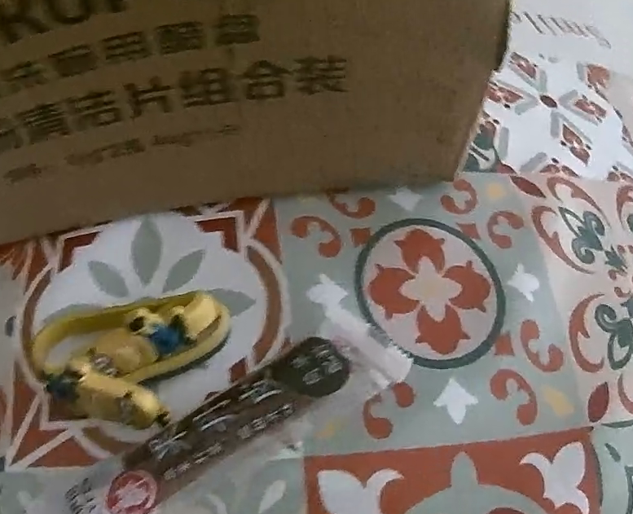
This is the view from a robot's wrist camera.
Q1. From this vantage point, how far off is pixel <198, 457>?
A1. From where the picture was taken, pixel <198, 457> is about 0.114m away.

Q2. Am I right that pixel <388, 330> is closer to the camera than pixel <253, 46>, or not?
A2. Nope

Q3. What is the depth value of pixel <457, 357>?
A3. From where the picture was taken, pixel <457, 357> is about 0.148m away.

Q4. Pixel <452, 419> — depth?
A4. Pixel <452, 419> sits 0.138m from the camera.

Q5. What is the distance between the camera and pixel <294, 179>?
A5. From where the picture was taken, pixel <294, 179> is about 0.168m away.

